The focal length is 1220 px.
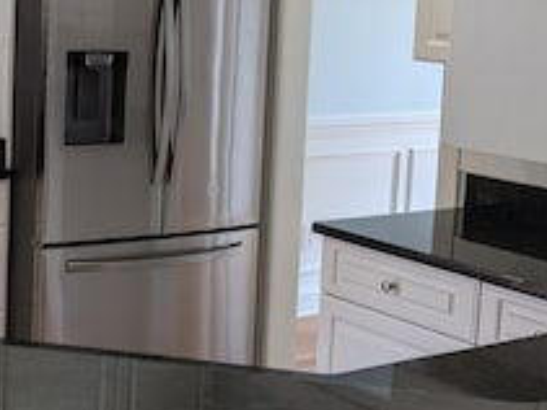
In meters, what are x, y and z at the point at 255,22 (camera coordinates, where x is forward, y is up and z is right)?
(4.09, 0.61, -0.06)

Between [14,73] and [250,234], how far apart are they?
3.35 ft

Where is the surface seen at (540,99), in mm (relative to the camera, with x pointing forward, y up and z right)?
(1476, 124, 308)

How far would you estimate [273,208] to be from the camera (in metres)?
4.35

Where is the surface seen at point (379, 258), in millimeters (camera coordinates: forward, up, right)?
(3221, -133, 267)

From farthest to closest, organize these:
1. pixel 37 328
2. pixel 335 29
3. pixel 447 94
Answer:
pixel 335 29 → pixel 37 328 → pixel 447 94

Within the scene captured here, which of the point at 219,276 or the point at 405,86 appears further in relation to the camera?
the point at 405,86

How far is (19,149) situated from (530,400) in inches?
102

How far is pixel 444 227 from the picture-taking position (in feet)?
11.2

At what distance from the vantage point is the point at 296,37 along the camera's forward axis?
4.24 meters

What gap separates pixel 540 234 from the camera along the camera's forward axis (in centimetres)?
345

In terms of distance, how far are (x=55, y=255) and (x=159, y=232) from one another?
0.37 metres

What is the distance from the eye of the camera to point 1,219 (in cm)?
385

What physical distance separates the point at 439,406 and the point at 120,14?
2.67 meters

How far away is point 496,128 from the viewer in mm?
1530

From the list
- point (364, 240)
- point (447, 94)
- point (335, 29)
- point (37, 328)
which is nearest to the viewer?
point (447, 94)

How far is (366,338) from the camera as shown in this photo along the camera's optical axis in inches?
130

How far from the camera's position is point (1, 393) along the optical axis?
4.04 feet

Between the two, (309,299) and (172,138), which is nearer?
(172,138)

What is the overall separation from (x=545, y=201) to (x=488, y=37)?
2018 millimetres

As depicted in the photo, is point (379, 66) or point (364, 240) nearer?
point (364, 240)

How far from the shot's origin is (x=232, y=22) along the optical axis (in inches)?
158

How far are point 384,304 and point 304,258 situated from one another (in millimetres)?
2673
